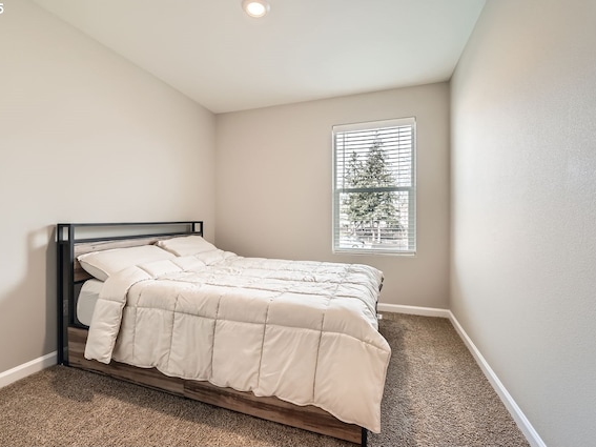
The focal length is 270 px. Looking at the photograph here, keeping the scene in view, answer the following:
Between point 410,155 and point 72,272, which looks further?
point 410,155

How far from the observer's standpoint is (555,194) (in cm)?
120

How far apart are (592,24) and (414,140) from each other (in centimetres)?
218

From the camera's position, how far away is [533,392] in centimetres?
134

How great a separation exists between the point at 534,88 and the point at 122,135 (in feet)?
9.99

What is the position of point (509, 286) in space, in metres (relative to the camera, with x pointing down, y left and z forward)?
(0.37, -1.23, 1.61)

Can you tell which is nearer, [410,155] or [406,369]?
[406,369]

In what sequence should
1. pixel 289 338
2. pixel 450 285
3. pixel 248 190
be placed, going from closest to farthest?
pixel 289 338
pixel 450 285
pixel 248 190

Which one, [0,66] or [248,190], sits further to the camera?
[248,190]

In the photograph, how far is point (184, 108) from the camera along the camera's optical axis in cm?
329

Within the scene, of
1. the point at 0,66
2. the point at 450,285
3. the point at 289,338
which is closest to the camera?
the point at 289,338

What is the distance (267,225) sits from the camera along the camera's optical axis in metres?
3.67

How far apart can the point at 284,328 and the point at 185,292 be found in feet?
2.21

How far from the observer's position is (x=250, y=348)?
1446mm

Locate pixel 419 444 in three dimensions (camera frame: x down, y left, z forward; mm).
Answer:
(1070, -589, 1323)

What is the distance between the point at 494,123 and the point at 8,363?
3613 mm

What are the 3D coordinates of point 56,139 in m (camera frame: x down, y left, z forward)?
(-0.64, 1.83, 2.00)

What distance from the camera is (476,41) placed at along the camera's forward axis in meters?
2.14

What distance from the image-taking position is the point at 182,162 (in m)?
3.26

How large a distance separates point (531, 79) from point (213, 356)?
2204 mm

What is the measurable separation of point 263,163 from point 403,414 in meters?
3.05

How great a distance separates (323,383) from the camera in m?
1.30

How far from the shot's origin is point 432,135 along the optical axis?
3.07m
